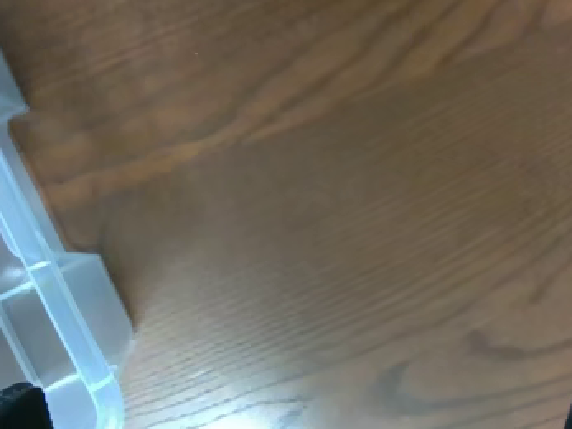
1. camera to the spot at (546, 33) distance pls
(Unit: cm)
36.8
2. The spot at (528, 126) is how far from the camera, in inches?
14.5
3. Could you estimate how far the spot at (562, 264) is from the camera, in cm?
36.9
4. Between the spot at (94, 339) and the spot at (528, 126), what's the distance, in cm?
30.7
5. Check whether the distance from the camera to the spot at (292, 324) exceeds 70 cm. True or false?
False
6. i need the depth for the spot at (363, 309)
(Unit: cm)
36.3
